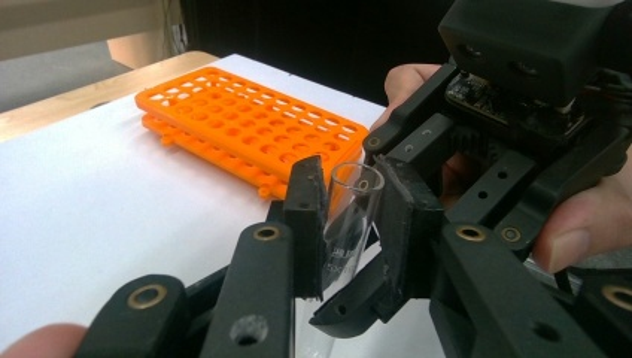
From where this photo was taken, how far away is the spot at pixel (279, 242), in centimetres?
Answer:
6.9 cm
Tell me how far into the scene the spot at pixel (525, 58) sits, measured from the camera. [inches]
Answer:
3.5 in
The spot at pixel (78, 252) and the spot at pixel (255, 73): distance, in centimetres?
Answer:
38.0 cm
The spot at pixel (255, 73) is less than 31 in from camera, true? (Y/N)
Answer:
Y
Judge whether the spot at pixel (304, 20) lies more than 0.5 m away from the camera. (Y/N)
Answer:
Y
